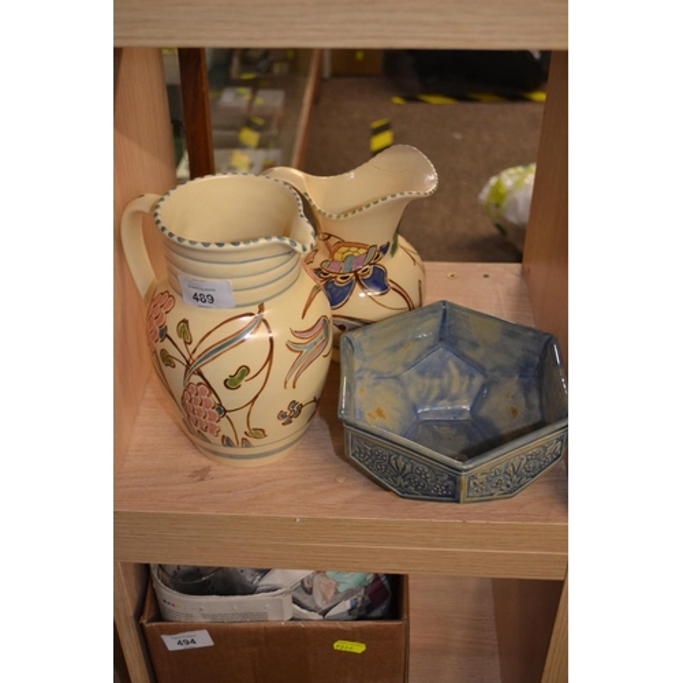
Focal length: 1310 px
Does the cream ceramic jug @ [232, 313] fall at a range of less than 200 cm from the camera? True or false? true
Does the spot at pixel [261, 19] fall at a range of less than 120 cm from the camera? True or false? true
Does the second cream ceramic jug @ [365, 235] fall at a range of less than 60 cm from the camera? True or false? false
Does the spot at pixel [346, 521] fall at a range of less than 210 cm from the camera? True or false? true
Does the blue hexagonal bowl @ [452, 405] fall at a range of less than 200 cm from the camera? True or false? true
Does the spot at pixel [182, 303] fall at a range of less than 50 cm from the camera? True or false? false
